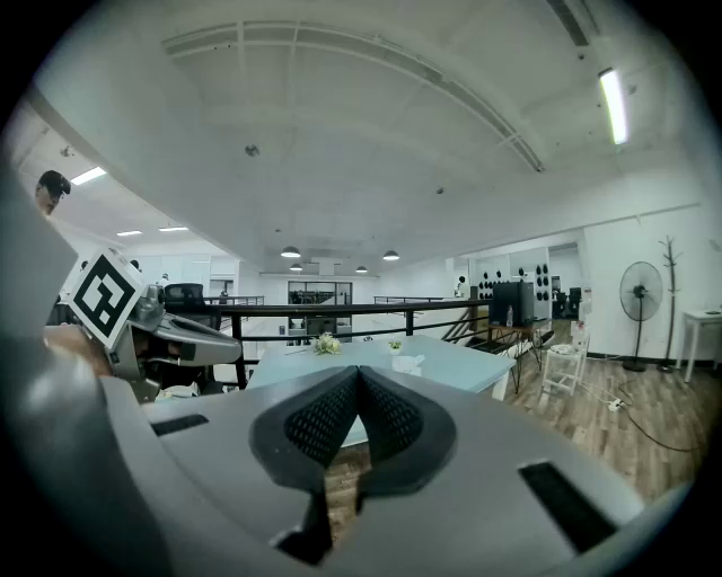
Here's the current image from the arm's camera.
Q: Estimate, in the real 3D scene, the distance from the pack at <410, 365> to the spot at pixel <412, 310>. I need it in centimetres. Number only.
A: 85
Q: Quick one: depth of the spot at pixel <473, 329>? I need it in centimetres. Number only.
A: 365
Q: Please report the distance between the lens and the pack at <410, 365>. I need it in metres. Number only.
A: 0.65
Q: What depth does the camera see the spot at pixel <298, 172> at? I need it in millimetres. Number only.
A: 2818
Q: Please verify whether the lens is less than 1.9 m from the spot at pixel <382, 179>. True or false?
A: False
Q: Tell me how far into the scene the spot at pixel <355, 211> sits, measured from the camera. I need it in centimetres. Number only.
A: 431
